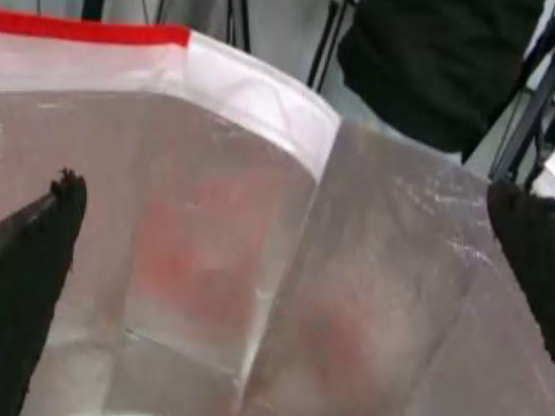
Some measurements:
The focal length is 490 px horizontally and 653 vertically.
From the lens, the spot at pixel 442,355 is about 28.4 centimetres away.
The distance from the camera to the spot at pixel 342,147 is 26.0 centimetres.
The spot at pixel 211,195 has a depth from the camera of 28.9 centimetres.
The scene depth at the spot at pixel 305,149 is 26.4 centimetres.
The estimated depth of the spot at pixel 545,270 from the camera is 10.9 centimetres.
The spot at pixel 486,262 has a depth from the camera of 26.1 centimetres.
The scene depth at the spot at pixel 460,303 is 27.3 centimetres.
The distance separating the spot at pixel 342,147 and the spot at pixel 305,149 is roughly 2.0 centimetres.
